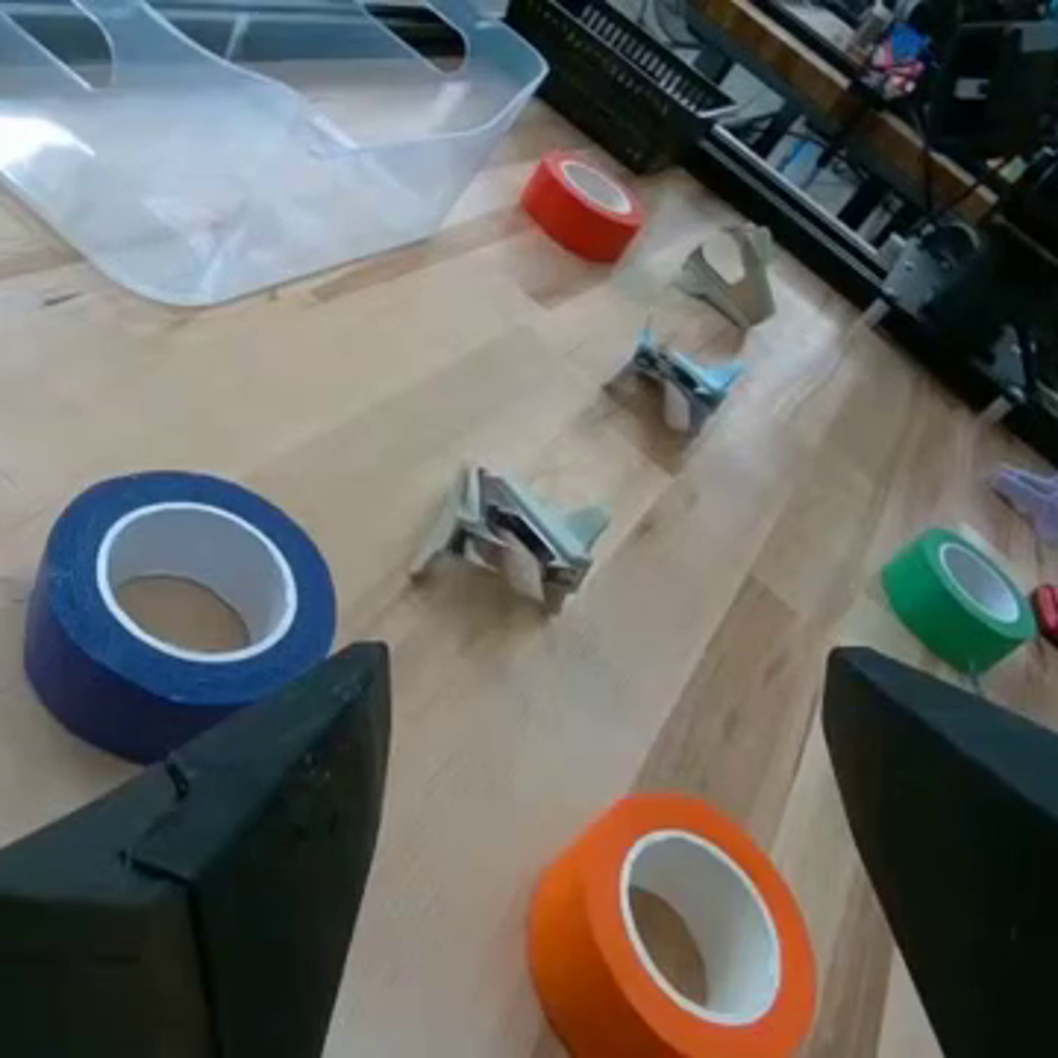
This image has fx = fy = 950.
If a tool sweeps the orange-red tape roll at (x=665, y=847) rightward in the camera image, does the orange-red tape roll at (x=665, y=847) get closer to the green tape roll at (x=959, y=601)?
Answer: yes
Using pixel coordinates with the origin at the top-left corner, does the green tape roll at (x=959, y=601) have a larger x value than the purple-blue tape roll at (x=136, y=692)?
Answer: yes
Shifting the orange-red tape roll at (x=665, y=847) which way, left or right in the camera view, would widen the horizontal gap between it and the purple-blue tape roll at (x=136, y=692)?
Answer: right
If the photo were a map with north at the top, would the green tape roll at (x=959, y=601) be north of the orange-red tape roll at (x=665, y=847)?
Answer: yes
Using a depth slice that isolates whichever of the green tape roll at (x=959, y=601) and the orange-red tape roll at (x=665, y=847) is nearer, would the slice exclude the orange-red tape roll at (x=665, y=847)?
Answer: no
